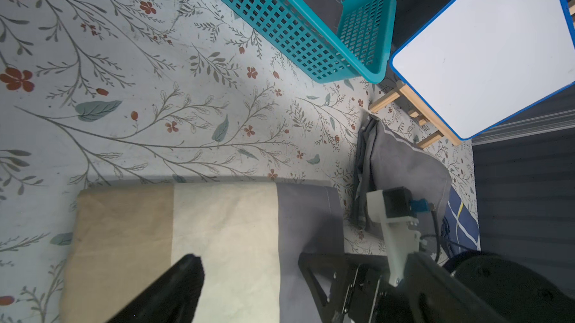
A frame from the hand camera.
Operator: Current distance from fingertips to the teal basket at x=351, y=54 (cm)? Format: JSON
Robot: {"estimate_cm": 23.6}
